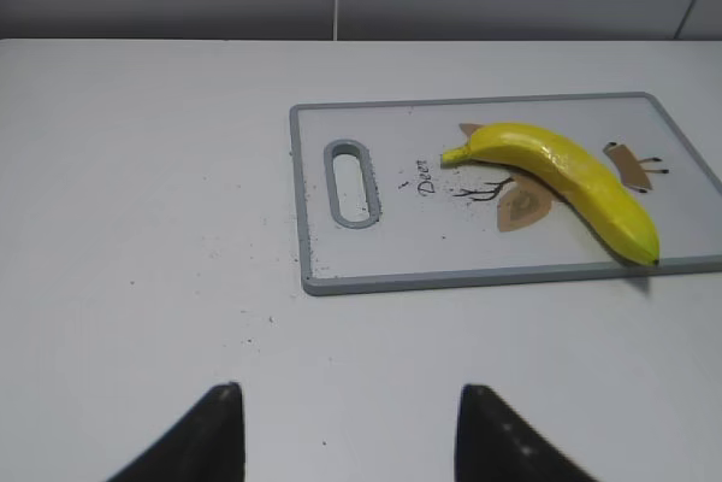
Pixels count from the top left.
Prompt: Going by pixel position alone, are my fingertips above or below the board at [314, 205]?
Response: Below.

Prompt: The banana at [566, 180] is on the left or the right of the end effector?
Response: Right.

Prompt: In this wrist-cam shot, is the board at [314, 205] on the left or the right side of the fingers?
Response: Left.

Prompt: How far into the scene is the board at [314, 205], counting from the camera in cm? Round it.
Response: 48 cm.

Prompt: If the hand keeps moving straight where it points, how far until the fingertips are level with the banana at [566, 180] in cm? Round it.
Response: 37 cm.

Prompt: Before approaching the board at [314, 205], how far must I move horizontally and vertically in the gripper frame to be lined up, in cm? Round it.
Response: 2 cm left; 5 cm down.

